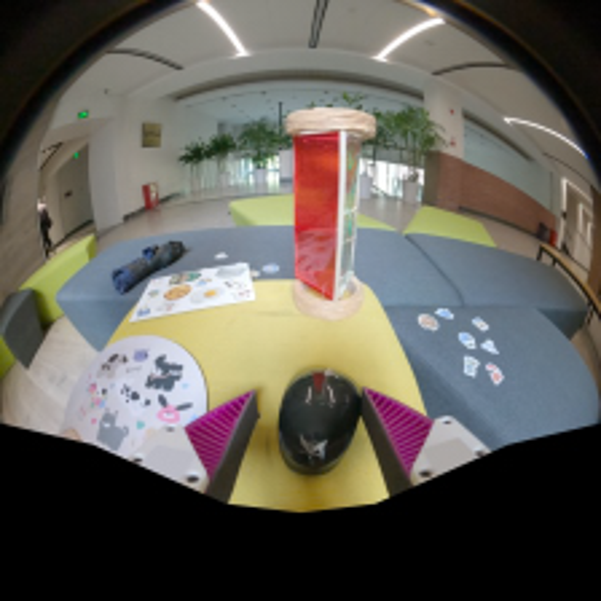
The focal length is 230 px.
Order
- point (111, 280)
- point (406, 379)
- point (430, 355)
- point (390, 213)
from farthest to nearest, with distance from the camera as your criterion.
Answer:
point (390, 213) → point (111, 280) → point (430, 355) → point (406, 379)

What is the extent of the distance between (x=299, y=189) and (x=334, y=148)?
0.08 meters

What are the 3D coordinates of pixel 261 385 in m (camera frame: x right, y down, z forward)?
(-0.039, 0.085, 0.223)

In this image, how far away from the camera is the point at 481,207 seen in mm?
3940

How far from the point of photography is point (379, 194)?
4.30 metres

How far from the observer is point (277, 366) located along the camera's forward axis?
0.24 meters

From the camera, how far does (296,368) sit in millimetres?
241

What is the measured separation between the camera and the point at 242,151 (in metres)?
5.08

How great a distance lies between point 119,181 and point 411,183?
5.73 metres

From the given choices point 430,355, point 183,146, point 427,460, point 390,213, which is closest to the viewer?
point 427,460

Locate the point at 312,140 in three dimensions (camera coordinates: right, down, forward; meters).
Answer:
(0.013, -0.173, 0.213)

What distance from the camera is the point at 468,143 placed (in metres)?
3.18

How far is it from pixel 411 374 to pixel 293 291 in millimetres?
196

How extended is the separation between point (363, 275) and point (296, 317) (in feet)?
0.88

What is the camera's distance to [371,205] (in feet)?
10.73

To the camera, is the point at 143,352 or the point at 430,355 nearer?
the point at 143,352

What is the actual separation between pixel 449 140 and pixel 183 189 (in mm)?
6536

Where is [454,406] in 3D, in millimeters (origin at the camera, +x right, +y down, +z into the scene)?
(211, 146, 243)

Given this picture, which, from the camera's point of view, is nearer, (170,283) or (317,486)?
(317,486)

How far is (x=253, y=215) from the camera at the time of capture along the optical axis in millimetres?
963

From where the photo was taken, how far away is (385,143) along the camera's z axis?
3146mm

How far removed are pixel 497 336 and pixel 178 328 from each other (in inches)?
21.44
